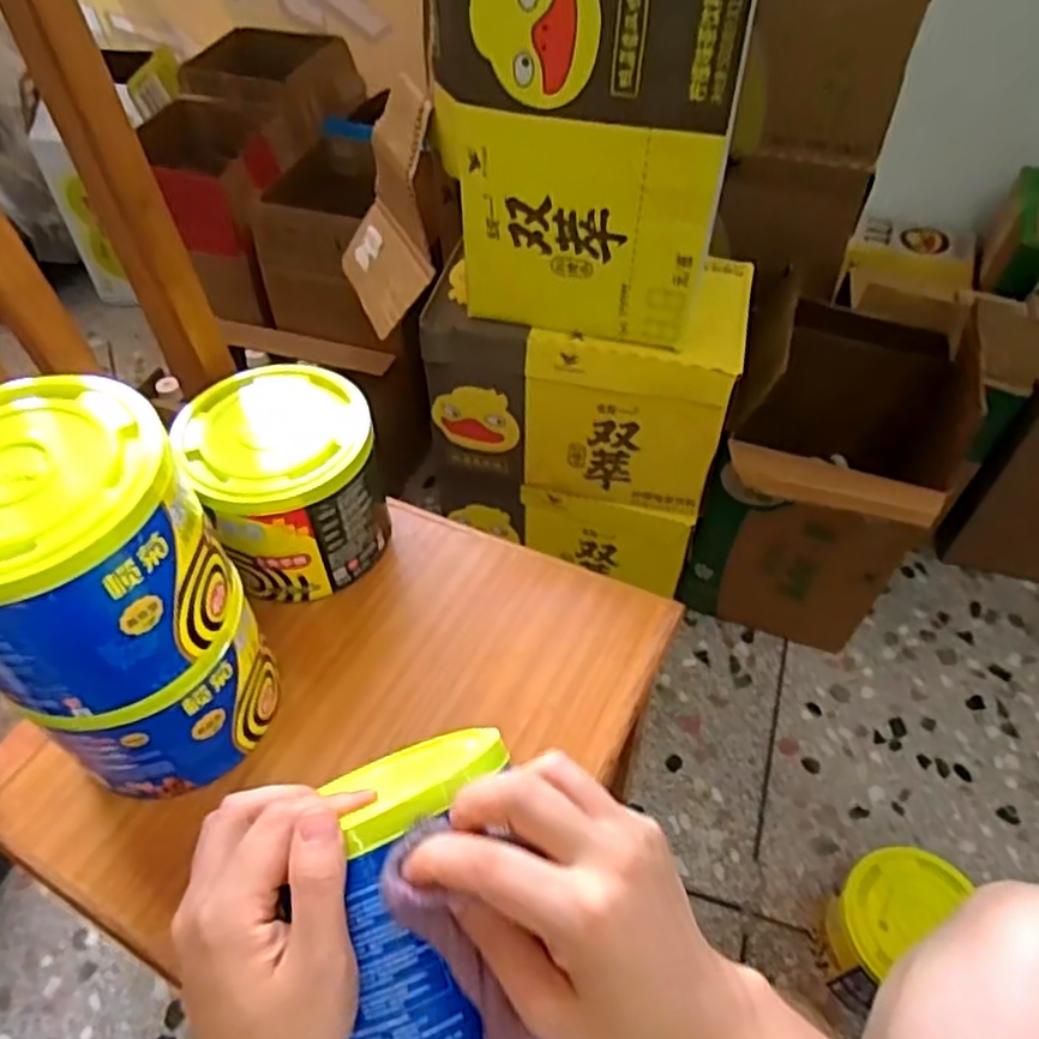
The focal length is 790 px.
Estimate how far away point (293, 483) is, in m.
0.53
